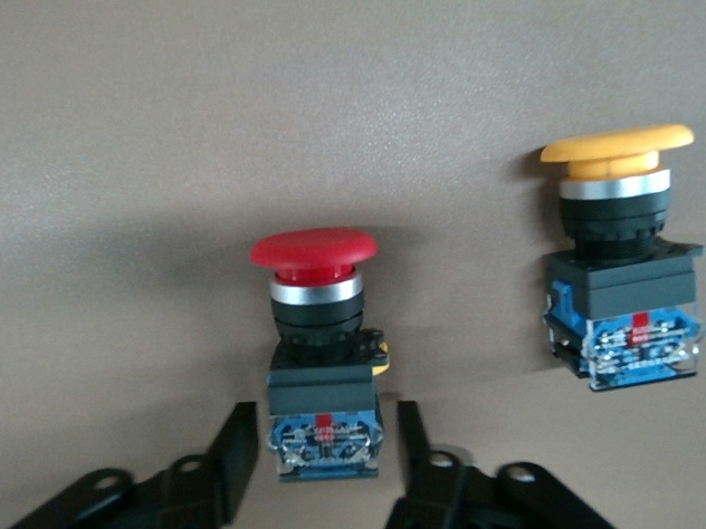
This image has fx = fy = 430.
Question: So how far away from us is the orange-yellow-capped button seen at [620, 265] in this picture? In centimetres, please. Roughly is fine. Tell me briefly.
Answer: Roughly 13 centimeters.

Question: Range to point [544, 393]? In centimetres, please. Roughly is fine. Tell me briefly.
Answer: Looks like 16 centimeters.

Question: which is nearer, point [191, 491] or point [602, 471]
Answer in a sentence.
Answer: It looks like point [191, 491] is nearer.

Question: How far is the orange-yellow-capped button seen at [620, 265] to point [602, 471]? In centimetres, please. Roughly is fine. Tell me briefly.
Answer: approx 9 centimeters

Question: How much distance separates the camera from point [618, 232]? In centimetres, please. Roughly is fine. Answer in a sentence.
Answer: I'd say 13 centimeters.

